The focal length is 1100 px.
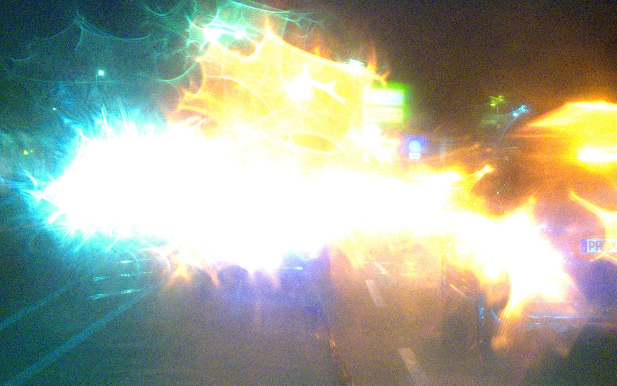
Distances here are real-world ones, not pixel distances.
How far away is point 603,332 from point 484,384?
3.14 ft

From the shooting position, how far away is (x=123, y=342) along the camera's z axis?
968cm

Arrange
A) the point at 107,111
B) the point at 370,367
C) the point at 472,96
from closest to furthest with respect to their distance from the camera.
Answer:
the point at 370,367
the point at 472,96
the point at 107,111

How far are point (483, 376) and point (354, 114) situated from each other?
177 feet

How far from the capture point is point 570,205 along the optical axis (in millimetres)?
8079

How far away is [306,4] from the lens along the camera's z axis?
61.2m

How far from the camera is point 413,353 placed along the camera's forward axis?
30.7 feet

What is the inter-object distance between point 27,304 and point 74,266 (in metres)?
4.83

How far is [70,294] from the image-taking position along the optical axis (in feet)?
44.8

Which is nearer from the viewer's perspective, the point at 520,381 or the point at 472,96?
the point at 520,381

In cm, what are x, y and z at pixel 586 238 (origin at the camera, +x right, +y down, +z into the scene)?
(206, 36, 810)

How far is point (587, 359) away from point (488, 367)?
898 millimetres

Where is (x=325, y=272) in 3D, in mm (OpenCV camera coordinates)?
(243, 1087, 14424)

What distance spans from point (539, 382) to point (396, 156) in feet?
177

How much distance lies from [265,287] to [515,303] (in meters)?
6.61

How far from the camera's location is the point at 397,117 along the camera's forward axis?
61.8m

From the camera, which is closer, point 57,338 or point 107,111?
point 57,338

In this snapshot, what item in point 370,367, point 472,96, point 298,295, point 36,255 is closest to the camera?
point 370,367

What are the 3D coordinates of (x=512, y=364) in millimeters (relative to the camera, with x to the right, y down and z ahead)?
(1535, 1298, 8199)

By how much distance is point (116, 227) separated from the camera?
27190 millimetres

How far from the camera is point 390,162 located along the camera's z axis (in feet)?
203

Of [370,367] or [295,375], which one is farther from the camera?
[370,367]

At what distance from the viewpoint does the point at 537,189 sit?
26.6 feet
